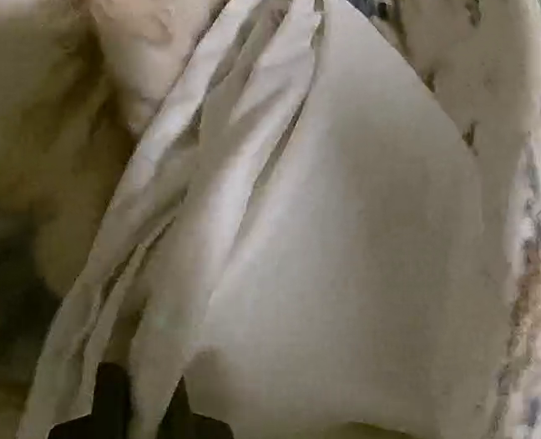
(1) If I drew a straight line from the surface at [321, 322] to the small white garment near [295, 194], how long would it be in centimeters? Write missing for anything that's not in the picture.
Solution: Around 4.9 centimetres.
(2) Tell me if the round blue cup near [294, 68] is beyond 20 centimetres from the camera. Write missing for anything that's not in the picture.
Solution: missing
